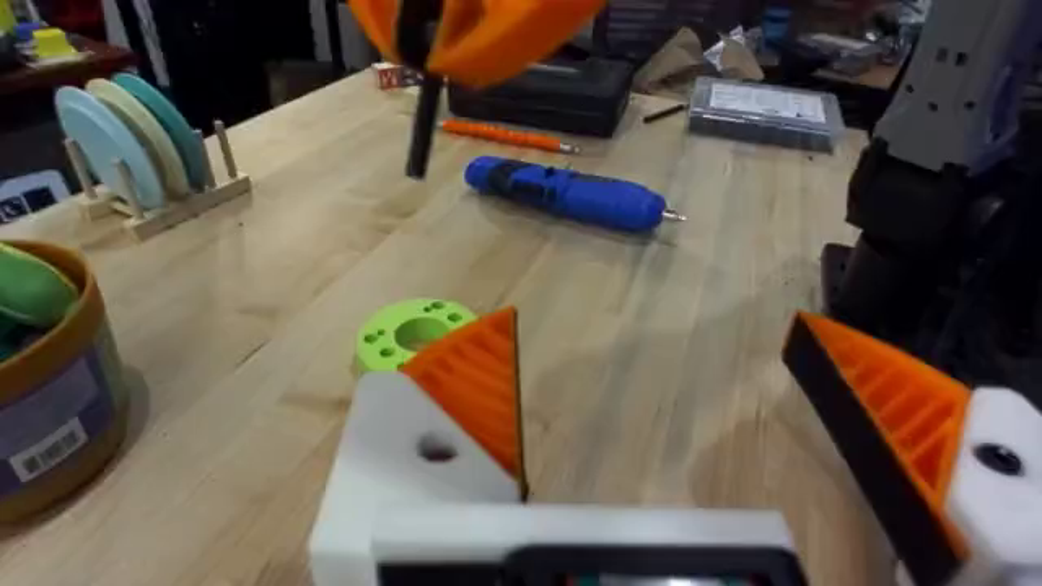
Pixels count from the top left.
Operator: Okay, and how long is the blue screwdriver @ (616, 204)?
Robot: ~230 millimetres
